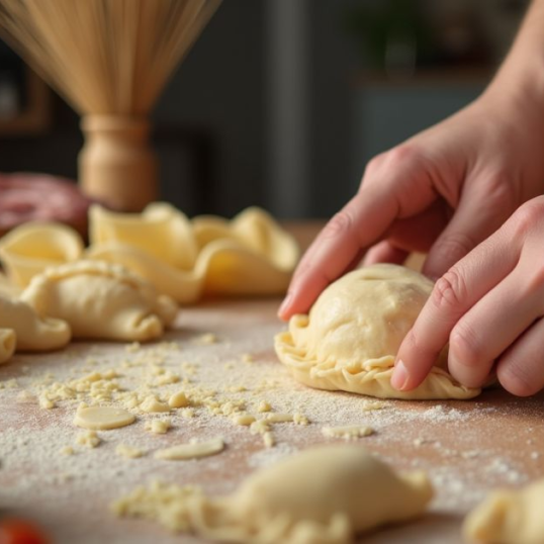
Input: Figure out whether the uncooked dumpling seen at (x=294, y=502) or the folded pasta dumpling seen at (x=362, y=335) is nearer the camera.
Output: the uncooked dumpling
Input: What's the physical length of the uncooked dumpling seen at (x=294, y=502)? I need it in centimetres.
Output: roughly 11.6 centimetres
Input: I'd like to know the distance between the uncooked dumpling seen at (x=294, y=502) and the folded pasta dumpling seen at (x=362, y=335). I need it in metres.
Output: roughly 0.193 metres
